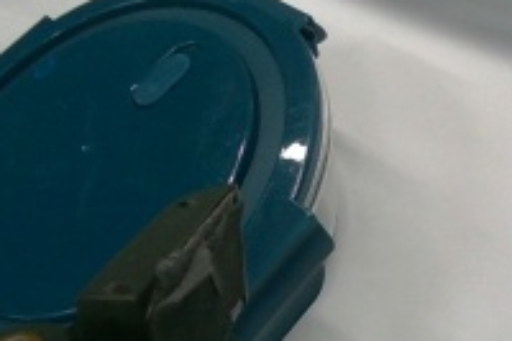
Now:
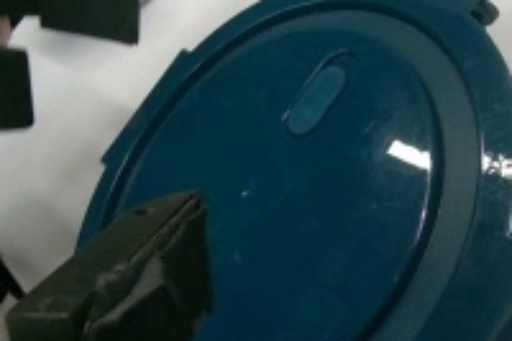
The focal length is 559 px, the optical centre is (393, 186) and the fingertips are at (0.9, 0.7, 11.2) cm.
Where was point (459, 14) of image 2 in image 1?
[290, 29]
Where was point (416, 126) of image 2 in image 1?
[239, 111]
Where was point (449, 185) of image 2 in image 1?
[256, 160]
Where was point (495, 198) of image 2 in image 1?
[287, 172]
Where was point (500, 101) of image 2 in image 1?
[306, 100]
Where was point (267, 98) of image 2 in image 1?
[118, 71]
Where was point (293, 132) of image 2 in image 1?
[137, 102]
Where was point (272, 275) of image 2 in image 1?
[98, 217]
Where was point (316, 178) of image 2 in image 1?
[150, 142]
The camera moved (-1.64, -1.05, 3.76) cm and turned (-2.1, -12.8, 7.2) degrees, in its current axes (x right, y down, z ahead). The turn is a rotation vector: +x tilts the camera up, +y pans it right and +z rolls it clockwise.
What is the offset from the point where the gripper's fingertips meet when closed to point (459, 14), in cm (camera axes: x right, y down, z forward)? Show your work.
Match in image 1: (290, 29)
Lens distortion: small
With the camera's turn undone = (290, 29) rotated by (2.1, 12.8, -7.2) degrees = (395, 16)
Shift in x = 395 - 459 = -64 px
Pixels from centre = 395 - 393 = 2 px
Depth = (focal length · move right - pixels from centre · move ahead) / shift = (559 · (-1.64) - 2 · 3.76) / (-64) = (-916.76 - 7.52) / (-64) = -924.28 / (-64) = 14.4 cm
Right of the camera = (x - centre x) · depth / focal length = (459 - 393) · 14.4 / 559 = 1.7 cm
Down from the camera = (y - centre y) · depth / focal length = (14 - 186) · 14.4 / 559 = -4.4 cm
Offset = (right, down, depth) - fingertips = (1.7, -4.4, 14.4) - (0.9, 0.7, 11.2) = (0.8, -5.1, 3.2) cm
Between the fingers? no
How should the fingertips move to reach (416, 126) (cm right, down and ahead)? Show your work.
Match in image 1: (239, 111)
Lens distortion: small
With the camera's turn undone = (239, 111) rotated by (2.1, 12.8, -7.2) degrees = (358, 105)
Shift in x = 358 - 416 = -58 px
Pixels from centre = 358 - 393 = -35 px
Depth = (focal length · move right - pixels from centre · move ahead) / shift = (559 · (-1.64) - (-35) · 3.76) / (-58) = (-916.76 - (-131.6)) / (-58) = -785.16 / (-58) = 13.5 cm
Right of the camera = (x - centre x) · depth / focal length = (416 - 393) · 13.5 / 559 = 0.6 cm
Down from the camera = (y - centre y) · depth / focal length = (126 - 186) · 13.5 / 559 = -1.4 cm
Offset = (right, down, depth) - fingertips = (0.6, -1.4, 13.5) - (0.9, 0.7, 11.2) = (-0.3, -2.1, 2.3) cm
Between the fingers? no
